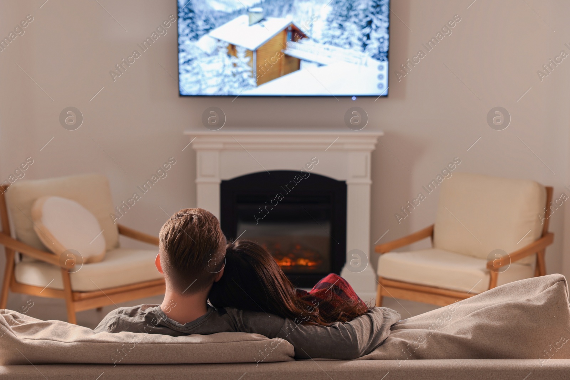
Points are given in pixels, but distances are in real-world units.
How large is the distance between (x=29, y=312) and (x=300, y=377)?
2.97 m

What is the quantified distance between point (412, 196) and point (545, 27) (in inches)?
58.6

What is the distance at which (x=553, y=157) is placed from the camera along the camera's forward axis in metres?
3.67

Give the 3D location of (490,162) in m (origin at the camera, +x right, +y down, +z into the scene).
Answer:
(1.50, -0.20, 3.75)

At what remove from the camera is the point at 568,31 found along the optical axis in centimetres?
354

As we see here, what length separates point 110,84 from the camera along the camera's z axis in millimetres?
3721

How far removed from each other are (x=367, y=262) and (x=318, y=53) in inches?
59.9

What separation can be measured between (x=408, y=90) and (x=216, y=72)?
4.54 feet

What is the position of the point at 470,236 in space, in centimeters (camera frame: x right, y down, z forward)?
(114, 28, 314)

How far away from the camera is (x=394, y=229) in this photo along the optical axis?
3.86m

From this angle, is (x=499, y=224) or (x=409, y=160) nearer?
(x=499, y=224)

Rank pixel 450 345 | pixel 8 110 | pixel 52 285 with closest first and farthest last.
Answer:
pixel 450 345, pixel 52 285, pixel 8 110

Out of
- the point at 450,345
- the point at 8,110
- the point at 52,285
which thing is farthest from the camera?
the point at 8,110

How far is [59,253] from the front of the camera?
271 centimetres

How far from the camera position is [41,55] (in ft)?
12.1

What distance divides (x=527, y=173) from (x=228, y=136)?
2.17 metres

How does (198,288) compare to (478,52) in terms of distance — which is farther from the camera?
(478,52)

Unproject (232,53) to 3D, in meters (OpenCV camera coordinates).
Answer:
(-0.37, -0.96, 3.62)

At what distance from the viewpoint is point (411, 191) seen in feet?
12.5

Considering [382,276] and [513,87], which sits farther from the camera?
[513,87]

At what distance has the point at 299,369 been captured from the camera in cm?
96

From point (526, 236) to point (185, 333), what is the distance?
2.46 metres

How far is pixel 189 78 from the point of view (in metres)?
3.66
